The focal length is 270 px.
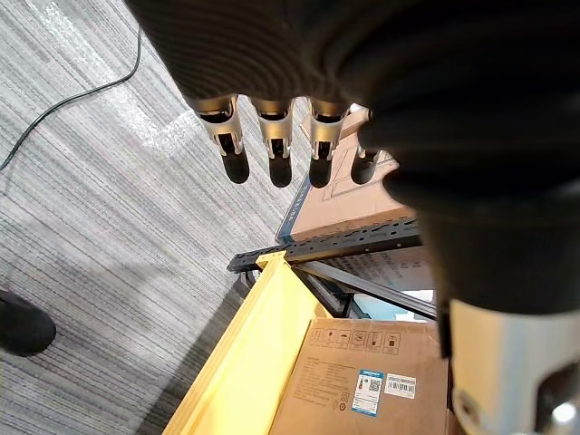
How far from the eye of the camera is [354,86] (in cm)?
5.6

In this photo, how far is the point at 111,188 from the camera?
0.562 metres

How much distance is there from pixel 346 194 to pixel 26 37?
75.0 cm

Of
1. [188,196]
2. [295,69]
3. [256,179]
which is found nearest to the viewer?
[295,69]

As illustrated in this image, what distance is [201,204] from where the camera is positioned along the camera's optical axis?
0.703 metres

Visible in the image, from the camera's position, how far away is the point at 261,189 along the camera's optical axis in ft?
2.821

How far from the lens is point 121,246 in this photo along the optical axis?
555 millimetres

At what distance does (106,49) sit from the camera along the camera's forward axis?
0.614m

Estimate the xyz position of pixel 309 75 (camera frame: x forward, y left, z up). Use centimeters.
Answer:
(6.6, -0.3, 3.6)

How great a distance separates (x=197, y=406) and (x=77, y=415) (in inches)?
9.23

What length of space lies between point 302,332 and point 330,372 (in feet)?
0.355

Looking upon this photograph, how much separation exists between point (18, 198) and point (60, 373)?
304 mm

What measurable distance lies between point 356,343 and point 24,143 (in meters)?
0.692

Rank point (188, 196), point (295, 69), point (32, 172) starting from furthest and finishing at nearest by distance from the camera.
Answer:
point (188, 196), point (32, 172), point (295, 69)

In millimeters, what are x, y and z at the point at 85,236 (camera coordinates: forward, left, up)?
(515, 398, -23)

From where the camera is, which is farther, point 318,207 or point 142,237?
point 318,207

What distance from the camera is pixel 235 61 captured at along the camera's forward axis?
0.067m

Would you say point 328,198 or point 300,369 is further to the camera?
point 328,198

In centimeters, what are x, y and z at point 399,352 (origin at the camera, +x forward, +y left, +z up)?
(44.3, -16.5, -20.8)

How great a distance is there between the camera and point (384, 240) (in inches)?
17.59

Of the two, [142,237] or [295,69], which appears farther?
[142,237]

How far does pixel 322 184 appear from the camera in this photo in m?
0.187

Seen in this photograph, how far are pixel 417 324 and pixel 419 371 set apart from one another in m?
0.074
